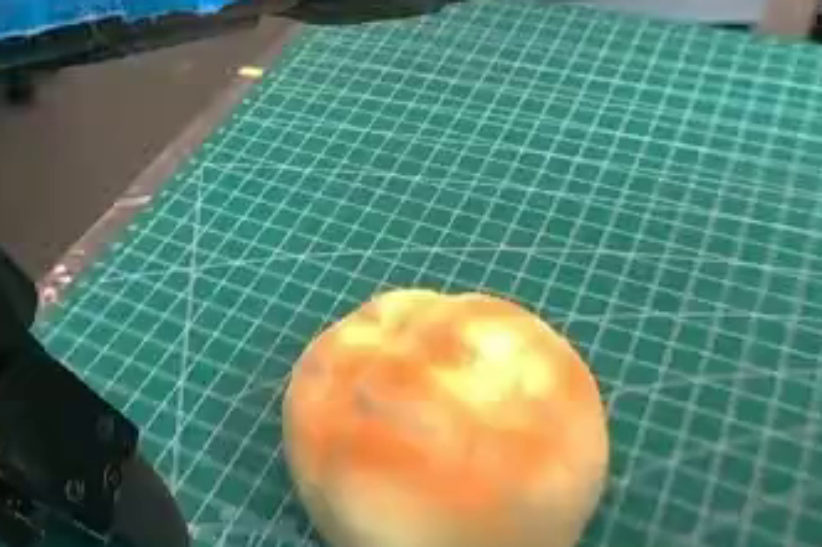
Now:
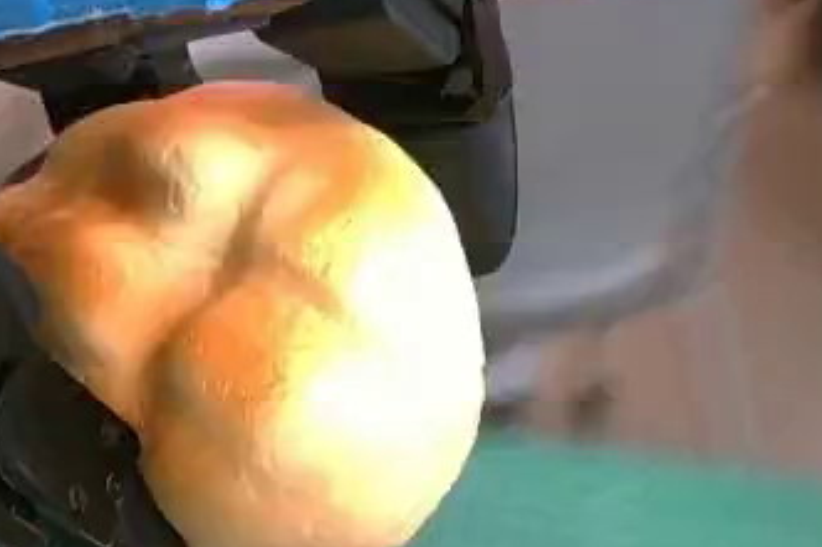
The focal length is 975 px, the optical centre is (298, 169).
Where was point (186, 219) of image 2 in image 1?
out of view
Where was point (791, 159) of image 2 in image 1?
out of view
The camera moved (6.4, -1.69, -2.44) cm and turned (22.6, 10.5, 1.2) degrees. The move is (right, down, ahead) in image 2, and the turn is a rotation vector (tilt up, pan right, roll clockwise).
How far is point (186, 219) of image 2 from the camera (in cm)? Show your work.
In image 1: out of view, so can't triangulate
Depth ≈ 11.1 cm
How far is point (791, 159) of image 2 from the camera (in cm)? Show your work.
In image 1: out of view, so can't triangulate
Depth ≈ 250.2 cm
